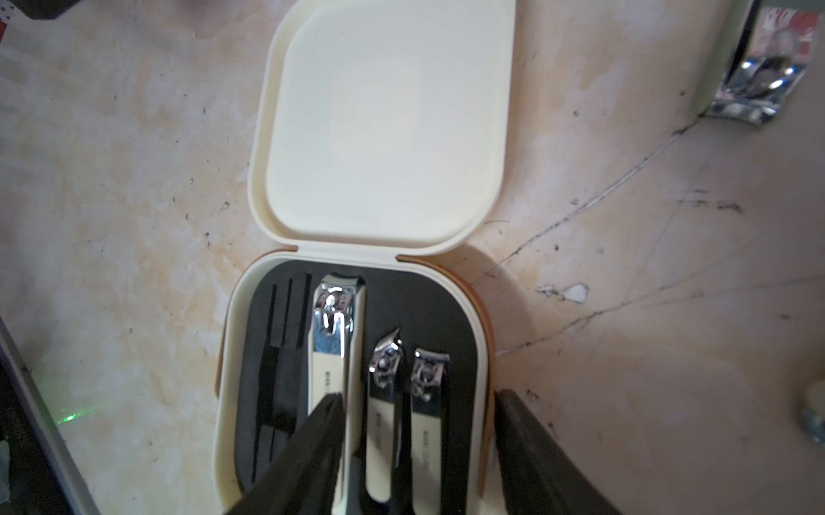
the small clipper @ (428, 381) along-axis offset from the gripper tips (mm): 6
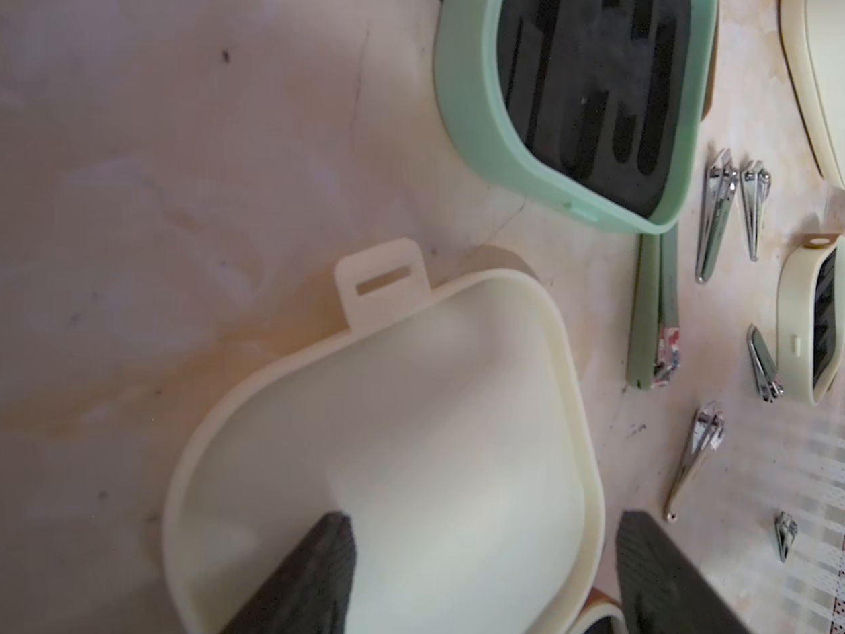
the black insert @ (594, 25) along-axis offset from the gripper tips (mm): 91
